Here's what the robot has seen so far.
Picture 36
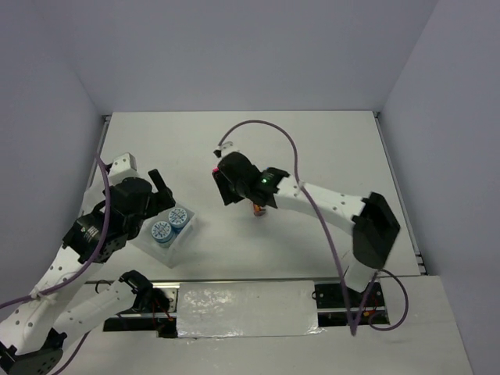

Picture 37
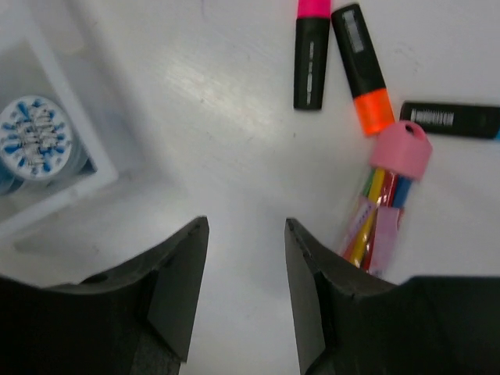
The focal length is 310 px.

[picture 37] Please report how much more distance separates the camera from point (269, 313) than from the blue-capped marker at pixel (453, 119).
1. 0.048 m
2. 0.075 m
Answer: 1
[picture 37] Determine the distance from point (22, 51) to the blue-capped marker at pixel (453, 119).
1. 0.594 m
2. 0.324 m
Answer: 2
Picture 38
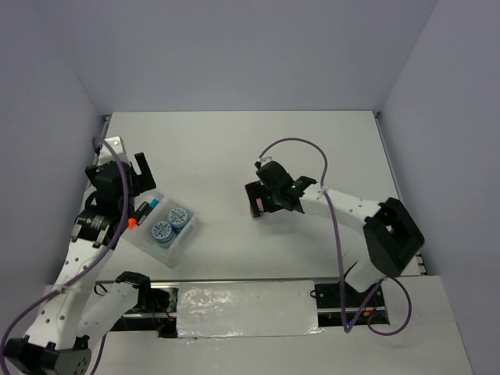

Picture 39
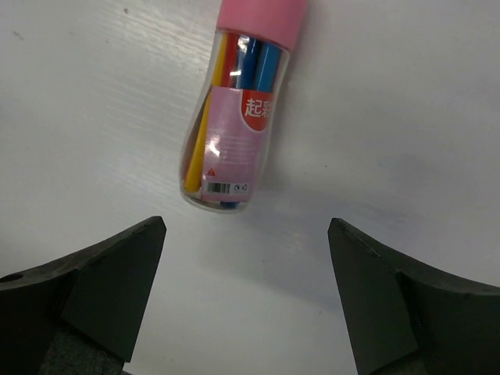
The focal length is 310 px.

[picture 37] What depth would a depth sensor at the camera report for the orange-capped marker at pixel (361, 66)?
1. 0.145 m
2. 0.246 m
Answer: 2
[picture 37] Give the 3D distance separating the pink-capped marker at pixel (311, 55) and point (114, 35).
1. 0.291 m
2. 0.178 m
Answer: 2
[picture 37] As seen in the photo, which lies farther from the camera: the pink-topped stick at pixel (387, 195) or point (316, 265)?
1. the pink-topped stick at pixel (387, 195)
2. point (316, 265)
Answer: 1
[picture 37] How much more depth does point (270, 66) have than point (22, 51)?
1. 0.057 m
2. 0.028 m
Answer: 1
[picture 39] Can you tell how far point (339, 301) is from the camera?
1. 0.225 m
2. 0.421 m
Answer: 1
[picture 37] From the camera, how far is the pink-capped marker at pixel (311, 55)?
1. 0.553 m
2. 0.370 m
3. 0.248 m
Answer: 3
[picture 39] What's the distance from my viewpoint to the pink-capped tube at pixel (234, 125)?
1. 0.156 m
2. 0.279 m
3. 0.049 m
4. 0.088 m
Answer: 1
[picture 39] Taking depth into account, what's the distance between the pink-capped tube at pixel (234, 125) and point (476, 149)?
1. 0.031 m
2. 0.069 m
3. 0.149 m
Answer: 3
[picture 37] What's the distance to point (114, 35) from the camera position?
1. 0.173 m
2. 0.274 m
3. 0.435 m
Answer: 2
